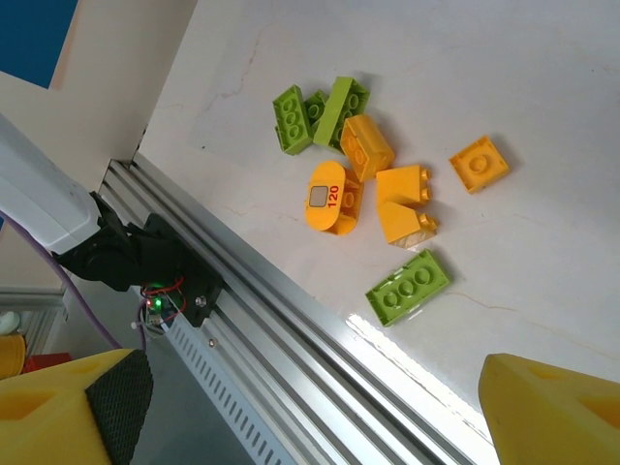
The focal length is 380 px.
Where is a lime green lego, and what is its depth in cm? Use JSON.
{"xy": [412, 285], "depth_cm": 29.2}
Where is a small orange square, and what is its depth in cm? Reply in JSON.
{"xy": [479, 165], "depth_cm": 27.8}
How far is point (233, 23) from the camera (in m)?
0.522
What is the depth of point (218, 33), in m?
0.543
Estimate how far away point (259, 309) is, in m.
0.409
